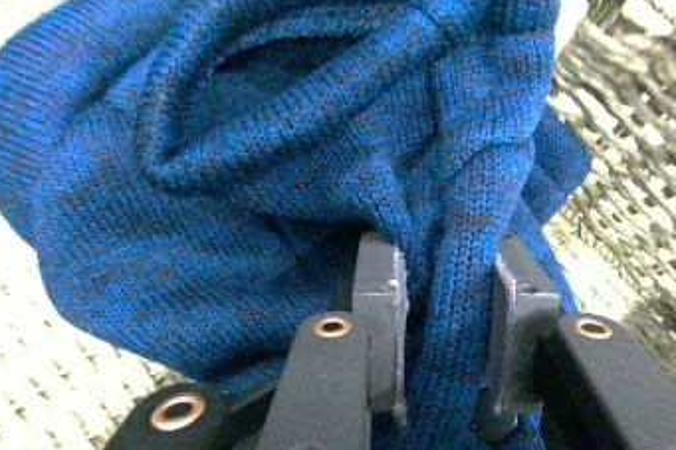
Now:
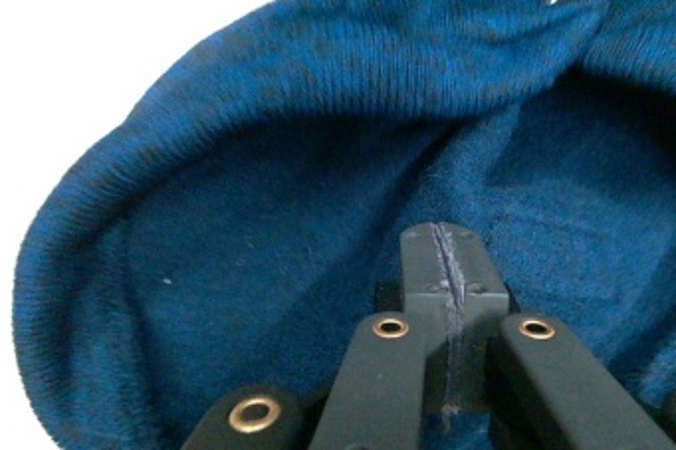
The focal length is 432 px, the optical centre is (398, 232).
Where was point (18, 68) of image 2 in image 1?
out of view
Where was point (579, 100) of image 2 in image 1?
out of view
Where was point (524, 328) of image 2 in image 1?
on the gripper
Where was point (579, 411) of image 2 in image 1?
on the gripper
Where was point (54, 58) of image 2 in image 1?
out of view
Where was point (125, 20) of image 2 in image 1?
out of view
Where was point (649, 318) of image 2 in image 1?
out of view
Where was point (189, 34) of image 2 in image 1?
out of view
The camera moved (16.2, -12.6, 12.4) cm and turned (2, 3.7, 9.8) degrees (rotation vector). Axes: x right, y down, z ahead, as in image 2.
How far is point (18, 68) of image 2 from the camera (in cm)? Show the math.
Same point in image 1: out of view, so can't triangulate
Depth by eye ≈ 14.0 cm
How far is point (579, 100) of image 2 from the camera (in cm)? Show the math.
Same point in image 1: out of view, so can't triangulate
Depth by eye ≈ 14.2 cm
